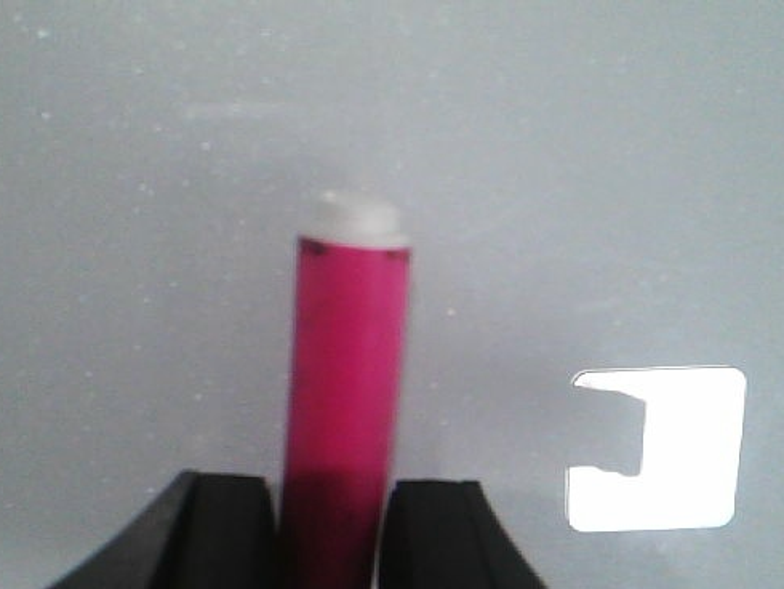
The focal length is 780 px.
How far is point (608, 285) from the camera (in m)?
0.153
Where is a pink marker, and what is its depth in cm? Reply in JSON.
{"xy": [356, 255], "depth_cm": 9.5}
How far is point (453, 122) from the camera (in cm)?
14.6
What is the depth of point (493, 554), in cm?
9.5
